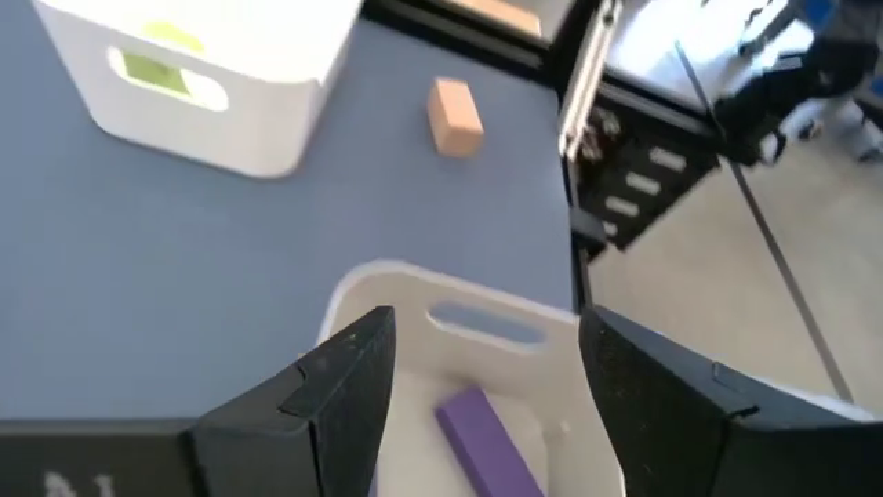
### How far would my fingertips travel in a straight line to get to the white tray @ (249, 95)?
0.190 m

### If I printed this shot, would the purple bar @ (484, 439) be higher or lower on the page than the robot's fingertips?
lower

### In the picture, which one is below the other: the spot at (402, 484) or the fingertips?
the spot at (402, 484)

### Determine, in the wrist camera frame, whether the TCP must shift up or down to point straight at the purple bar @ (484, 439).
down

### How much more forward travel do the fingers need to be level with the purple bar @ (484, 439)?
0.070 m

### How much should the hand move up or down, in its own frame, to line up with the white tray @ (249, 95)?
up 0.053 m

